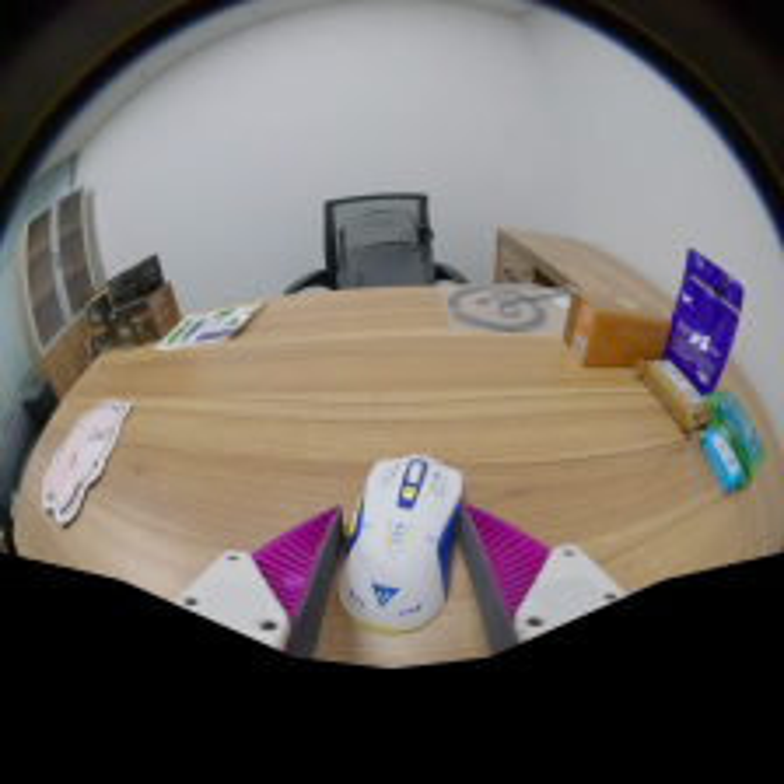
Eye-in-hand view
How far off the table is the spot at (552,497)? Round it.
0 inches
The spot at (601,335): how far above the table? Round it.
2 inches
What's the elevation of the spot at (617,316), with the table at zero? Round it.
3 inches
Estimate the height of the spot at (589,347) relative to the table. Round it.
1 inch
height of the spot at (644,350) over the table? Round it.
1 inch
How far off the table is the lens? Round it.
8 inches
